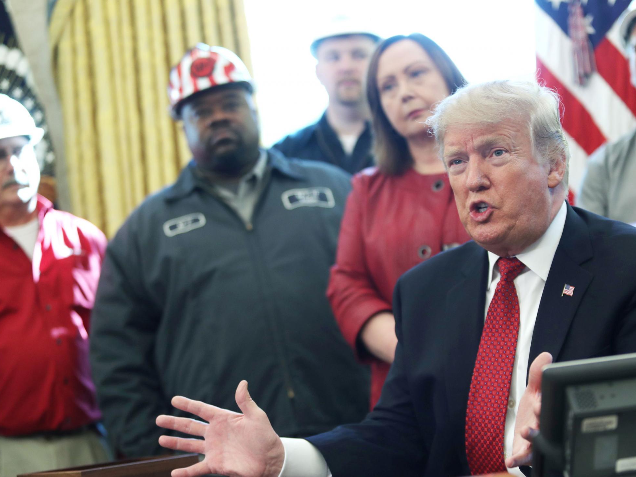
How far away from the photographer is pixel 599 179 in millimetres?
2752

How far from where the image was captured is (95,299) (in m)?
2.88

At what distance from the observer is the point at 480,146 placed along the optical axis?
166cm

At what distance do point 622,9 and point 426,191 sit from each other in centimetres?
190

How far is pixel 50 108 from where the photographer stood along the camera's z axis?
13.5ft

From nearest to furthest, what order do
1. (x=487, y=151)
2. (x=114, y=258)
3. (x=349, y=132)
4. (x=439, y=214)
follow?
(x=487, y=151) → (x=439, y=214) → (x=114, y=258) → (x=349, y=132)

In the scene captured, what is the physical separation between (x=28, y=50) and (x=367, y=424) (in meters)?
3.13

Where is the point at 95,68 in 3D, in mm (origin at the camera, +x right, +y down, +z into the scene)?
(-1162, -886, 4099)

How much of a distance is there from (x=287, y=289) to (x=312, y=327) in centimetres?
16

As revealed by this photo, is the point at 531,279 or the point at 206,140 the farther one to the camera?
the point at 206,140

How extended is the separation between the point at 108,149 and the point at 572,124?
7.77ft

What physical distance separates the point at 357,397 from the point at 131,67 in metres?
2.22

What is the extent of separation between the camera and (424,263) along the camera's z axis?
199 centimetres

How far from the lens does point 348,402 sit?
2826mm

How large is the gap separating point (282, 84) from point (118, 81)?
0.88 m

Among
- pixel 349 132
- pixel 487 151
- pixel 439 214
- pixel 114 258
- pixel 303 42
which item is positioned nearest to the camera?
pixel 487 151

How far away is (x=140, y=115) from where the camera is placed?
13.5 ft

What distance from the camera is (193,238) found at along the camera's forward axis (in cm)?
288

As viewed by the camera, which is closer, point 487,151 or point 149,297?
point 487,151

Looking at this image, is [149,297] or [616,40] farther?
[616,40]

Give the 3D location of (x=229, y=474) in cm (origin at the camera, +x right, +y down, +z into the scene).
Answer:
(-18, 48, 160)

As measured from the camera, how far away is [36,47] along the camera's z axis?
13.5 feet

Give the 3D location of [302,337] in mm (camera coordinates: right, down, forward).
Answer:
(-56, 355, 2785)
